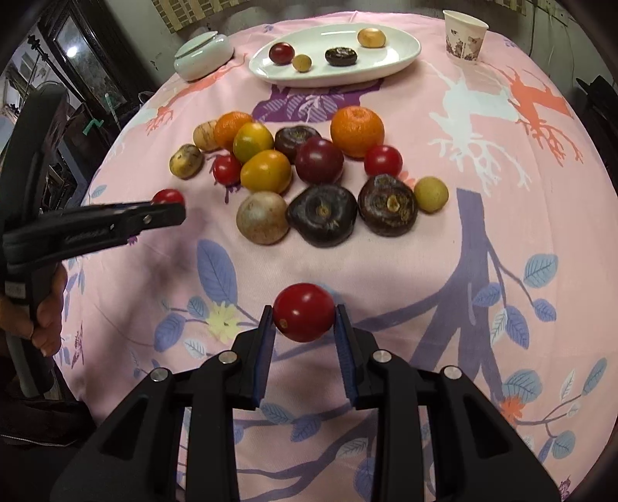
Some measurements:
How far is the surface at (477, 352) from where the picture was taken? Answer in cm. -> The camera is 11.7 cm from the surface at (477, 352).
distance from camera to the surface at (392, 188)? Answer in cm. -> 14.9 cm from the camera.
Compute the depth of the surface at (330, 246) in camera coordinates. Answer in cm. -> I'd say 17.0 cm.
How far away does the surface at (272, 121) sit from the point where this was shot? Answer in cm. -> I'd estimate 23.7 cm.
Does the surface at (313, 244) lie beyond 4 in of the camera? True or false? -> True
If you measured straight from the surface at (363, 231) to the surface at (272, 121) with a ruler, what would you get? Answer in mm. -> approx 169 mm
